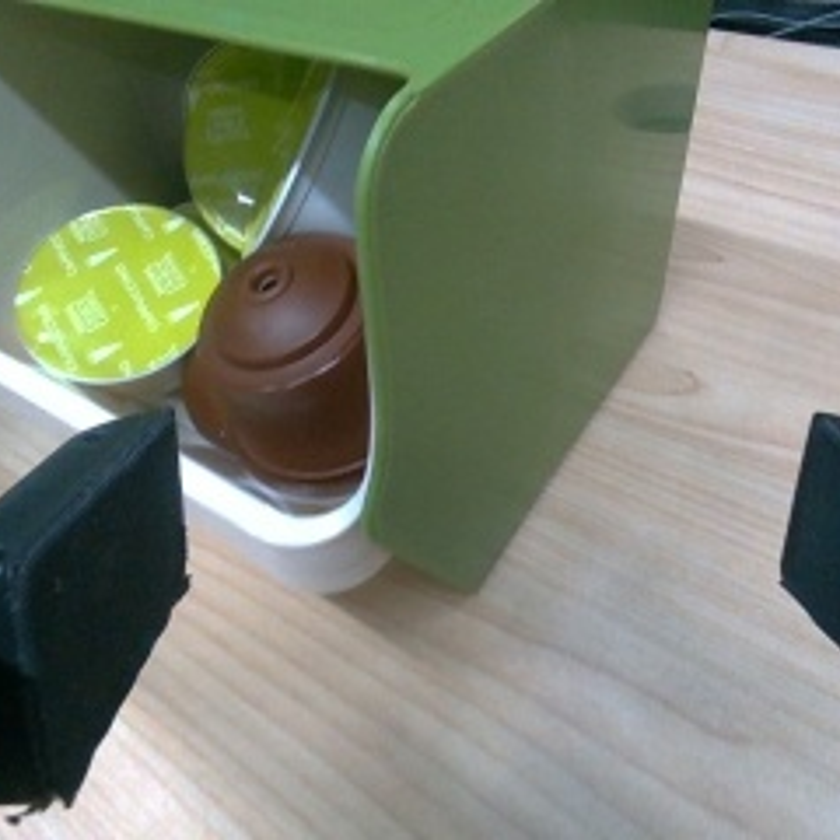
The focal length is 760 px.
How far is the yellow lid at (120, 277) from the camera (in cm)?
20.1
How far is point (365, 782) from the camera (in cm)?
16.2
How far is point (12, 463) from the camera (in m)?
0.236
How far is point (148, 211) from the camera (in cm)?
19.8
